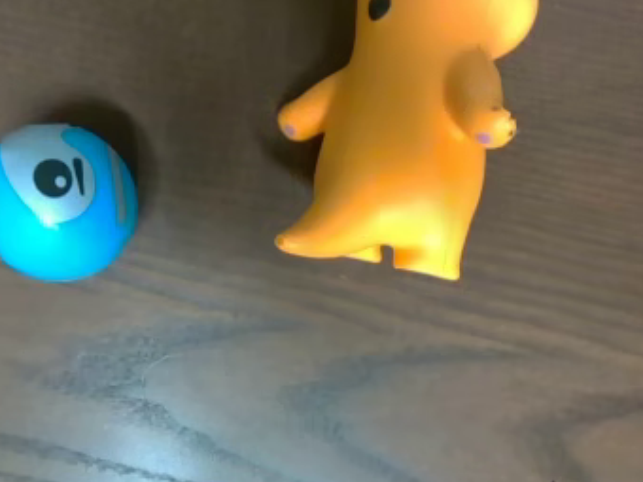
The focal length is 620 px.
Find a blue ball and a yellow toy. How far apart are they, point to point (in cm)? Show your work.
Blue ball: pixel (55, 189), depth ≈ 20.7 cm
Yellow toy: pixel (407, 114), depth ≈ 20.9 cm
Gap across the image ≈ 12.2 cm
Depth gap = 20.9 − 20.7 = 0.2 cm
Straight-line distance = √(gap across the image² + depth gap²) = √(12.2² + 0.2²) = 12.2 cm
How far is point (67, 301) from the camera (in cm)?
26.8
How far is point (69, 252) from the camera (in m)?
0.21
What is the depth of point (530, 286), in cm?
27.9
